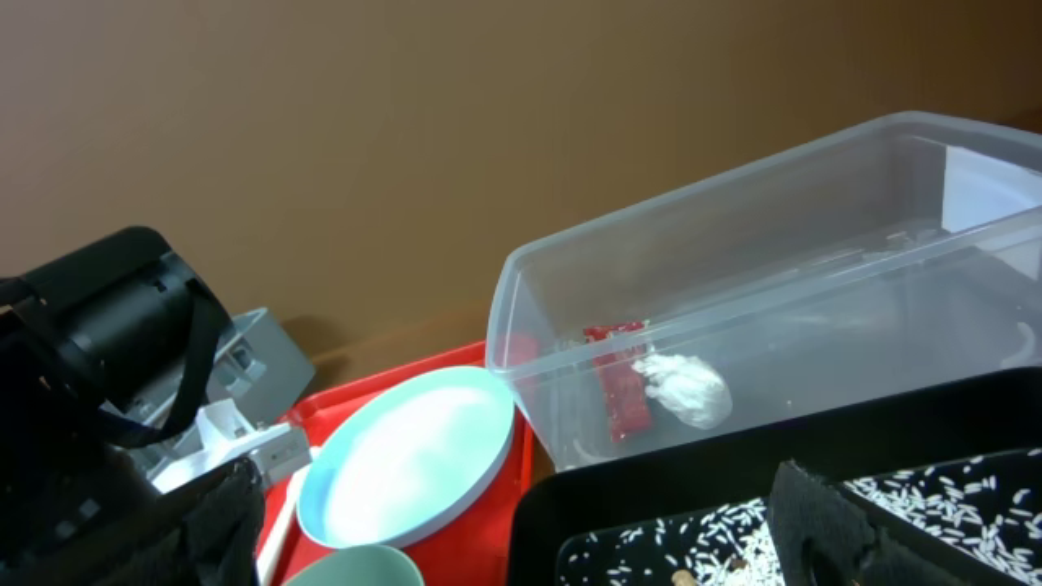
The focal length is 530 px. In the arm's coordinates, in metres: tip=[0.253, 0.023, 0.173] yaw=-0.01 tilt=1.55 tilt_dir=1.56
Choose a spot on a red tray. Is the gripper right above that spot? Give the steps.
Red tray: pixel (461, 555)
Where the gripper would land: below the picture
Error right in the picture ≈ -0.111 m
Error up in the picture ≈ 0.149 m
Picture right, in the arm's axes = (cos(yaw), sin(yaw)) = (cos(-0.01), sin(-0.01)) = (1.000, -0.010)
Picture up, in the arm's axes = (-sin(yaw), cos(yaw)) = (0.010, 1.000)
Move = error right × picture right + error up × picture up = -0.111 × (1.000, -0.010) + 0.149 × (0.010, 1.000) = (-0.110, 0.150) m
Target = tip + move = (0.253, 0.023) + (-0.110, 0.150) = (0.143, 0.173) m
Distance to move = √((-0.110)² + 0.150²) = 0.186 m
Lined up (within 0.02 m)? 0.186 ≥ 0.02, so no
